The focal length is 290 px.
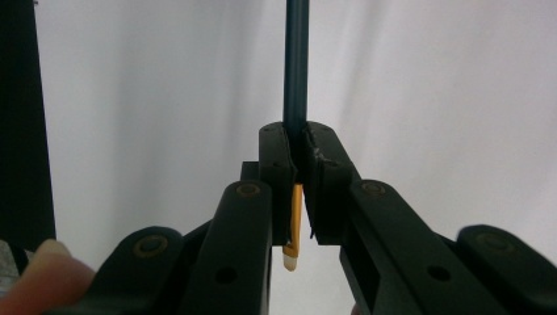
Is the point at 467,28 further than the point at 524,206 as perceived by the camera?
No

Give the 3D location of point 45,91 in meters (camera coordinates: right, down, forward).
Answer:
(-0.136, -0.038, 0.165)

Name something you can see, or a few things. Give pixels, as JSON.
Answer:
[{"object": "thin dark blue stick", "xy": [296, 64]}]

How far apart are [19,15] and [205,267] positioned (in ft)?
0.614

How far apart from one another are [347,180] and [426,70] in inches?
5.00

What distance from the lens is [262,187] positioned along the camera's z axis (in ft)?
0.247

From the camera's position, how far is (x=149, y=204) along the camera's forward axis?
191mm

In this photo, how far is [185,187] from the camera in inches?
7.42

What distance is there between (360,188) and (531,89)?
173 mm

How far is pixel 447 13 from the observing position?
6.21 inches

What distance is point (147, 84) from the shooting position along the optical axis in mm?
166

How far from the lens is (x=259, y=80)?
0.167m

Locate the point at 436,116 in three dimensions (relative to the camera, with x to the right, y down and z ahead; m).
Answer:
(0.099, -0.026, 0.177)

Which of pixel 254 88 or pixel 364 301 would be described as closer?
pixel 364 301

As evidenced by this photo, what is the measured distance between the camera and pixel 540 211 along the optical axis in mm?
203

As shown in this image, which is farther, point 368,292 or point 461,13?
point 461,13

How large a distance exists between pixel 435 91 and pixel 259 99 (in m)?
0.107

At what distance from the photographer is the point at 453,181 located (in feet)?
0.634
